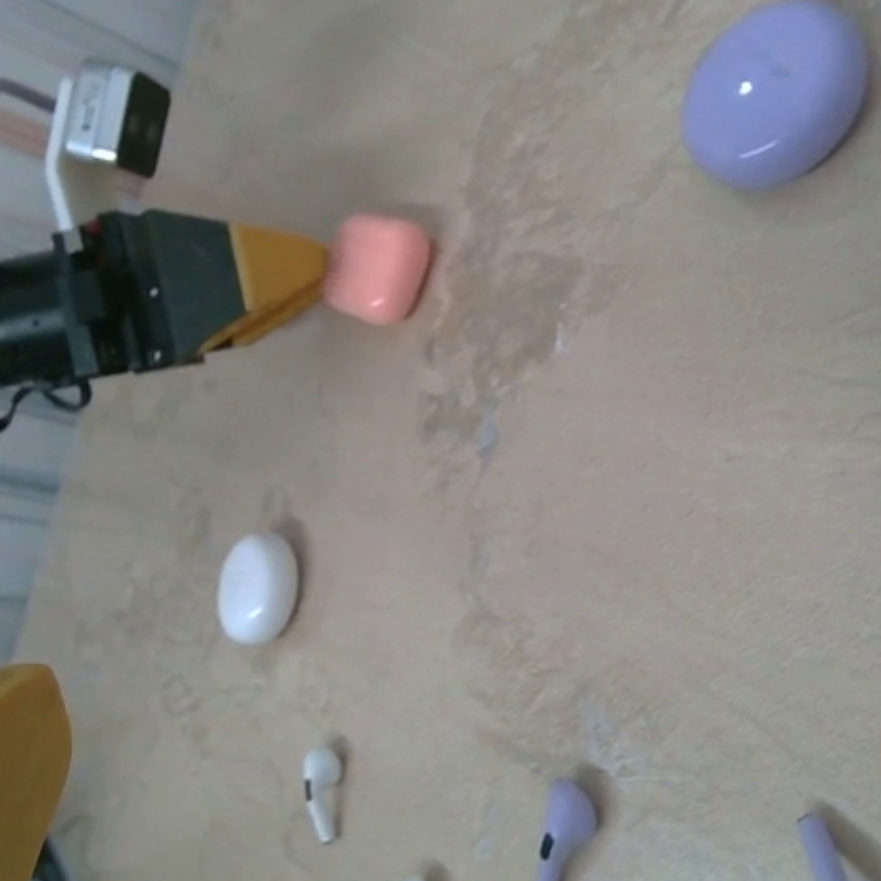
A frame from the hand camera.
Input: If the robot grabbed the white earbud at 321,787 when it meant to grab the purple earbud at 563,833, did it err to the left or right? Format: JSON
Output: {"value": "left"}
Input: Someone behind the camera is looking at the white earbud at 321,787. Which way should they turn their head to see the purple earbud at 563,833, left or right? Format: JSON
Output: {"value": "right"}
